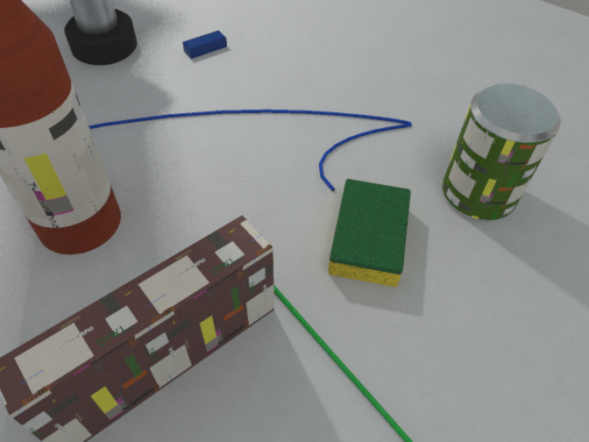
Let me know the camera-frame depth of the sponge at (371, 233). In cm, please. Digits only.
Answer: 45.7
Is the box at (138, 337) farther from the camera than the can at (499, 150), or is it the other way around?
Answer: can
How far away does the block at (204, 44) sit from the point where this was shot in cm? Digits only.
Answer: 65.1
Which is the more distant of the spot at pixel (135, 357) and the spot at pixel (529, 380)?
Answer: spot at pixel (529, 380)
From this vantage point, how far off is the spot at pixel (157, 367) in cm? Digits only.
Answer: 36.8
